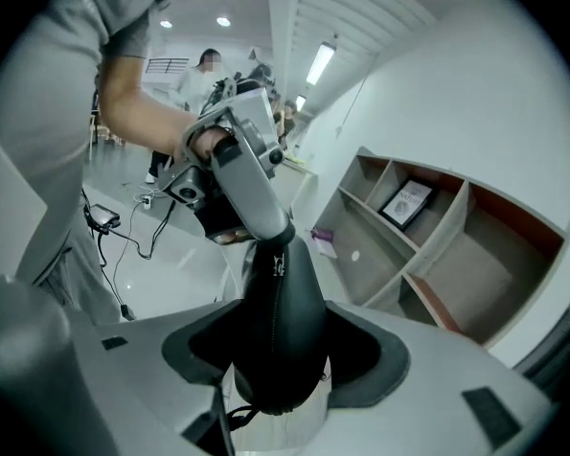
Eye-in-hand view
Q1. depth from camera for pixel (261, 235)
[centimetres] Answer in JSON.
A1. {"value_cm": 8}

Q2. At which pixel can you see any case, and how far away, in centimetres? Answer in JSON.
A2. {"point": [280, 302], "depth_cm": 9}

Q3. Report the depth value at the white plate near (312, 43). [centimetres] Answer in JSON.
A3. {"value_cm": null}

